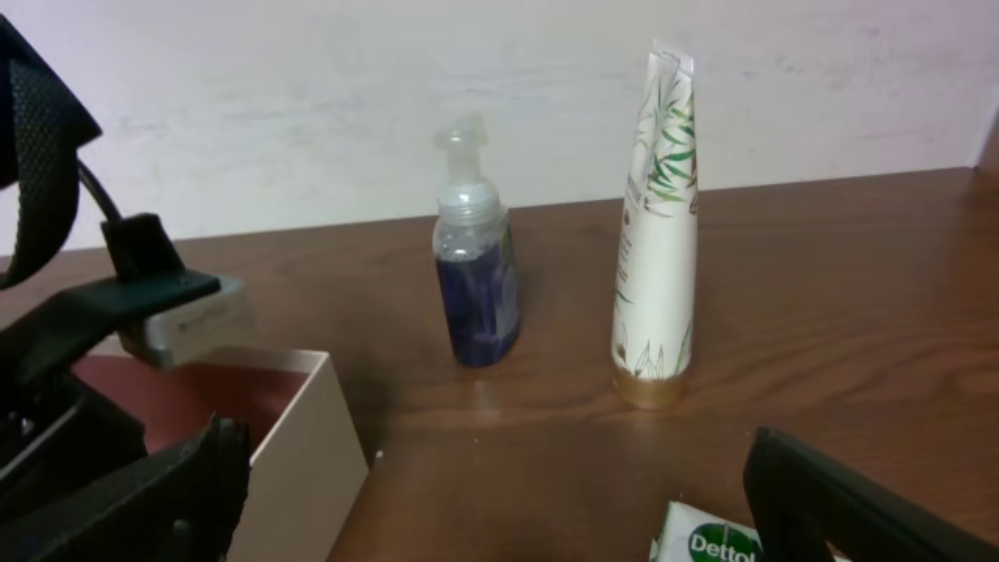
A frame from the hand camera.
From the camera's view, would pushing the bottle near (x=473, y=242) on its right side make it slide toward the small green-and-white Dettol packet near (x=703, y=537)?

no

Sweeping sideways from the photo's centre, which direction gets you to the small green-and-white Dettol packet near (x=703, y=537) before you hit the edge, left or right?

right

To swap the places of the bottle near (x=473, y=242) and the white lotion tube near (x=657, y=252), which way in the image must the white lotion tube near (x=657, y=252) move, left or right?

left

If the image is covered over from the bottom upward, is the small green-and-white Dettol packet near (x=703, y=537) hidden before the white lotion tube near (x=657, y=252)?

yes

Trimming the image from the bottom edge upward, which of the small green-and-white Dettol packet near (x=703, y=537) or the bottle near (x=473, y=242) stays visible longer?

the bottle

